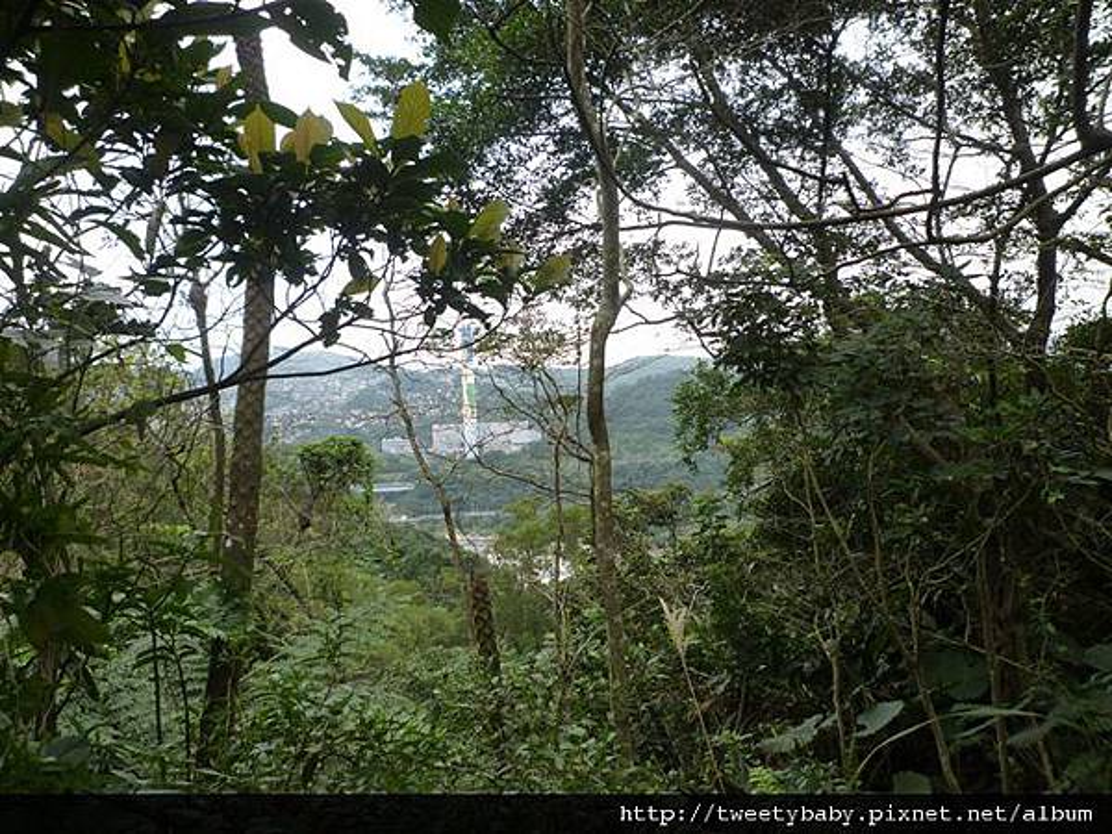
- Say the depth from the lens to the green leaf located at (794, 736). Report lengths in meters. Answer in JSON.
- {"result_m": 4.49}
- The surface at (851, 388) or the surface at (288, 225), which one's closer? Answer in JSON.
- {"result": "surface at (288, 225)"}
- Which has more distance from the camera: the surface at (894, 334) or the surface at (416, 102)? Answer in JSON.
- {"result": "surface at (894, 334)"}
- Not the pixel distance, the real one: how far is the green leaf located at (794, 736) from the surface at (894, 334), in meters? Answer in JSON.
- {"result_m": 2.27}
